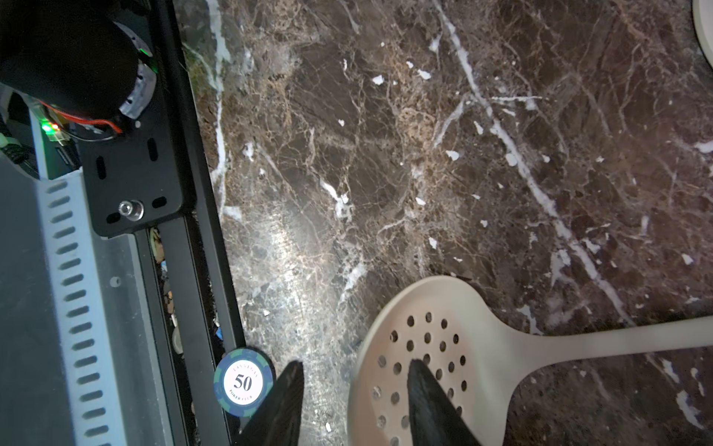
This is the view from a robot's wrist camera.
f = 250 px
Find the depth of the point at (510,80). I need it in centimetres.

16.1 cm.

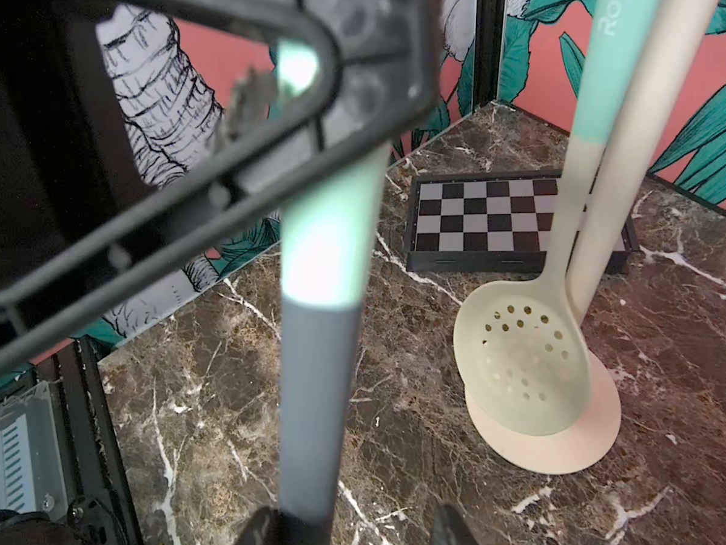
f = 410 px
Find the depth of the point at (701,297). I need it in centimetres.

43.5 cm.

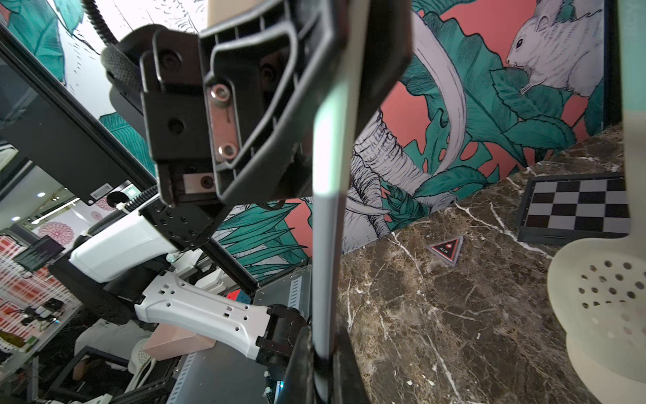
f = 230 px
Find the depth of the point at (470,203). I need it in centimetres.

52.1 cm.

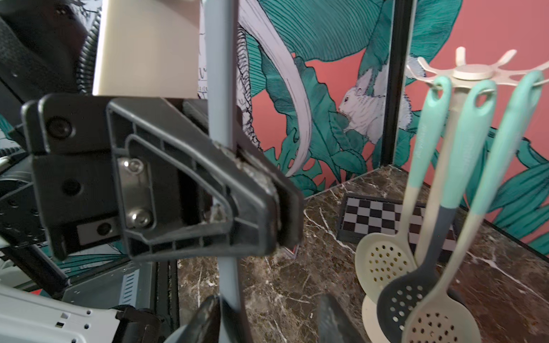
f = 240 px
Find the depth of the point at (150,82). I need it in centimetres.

11.1 cm.

